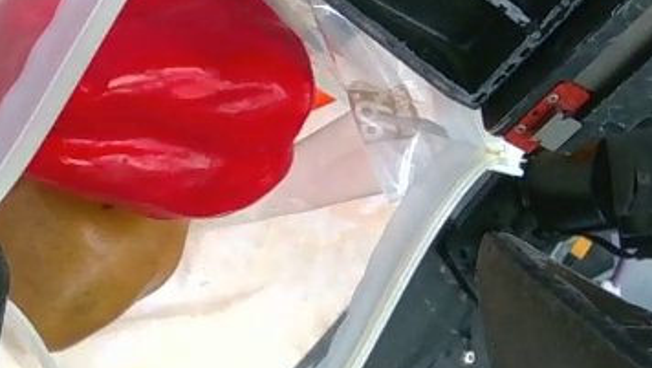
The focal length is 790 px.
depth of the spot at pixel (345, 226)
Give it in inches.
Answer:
The camera is 18.5 inches from the spot at pixel (345, 226).
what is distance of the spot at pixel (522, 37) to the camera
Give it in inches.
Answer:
Its depth is about 6.8 inches.
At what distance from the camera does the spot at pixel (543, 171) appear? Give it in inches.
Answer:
20.7 inches or so.
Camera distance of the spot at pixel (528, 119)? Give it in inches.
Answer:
It's 7.0 inches away.
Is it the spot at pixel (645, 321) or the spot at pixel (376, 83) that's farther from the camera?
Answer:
It would be the spot at pixel (376, 83).
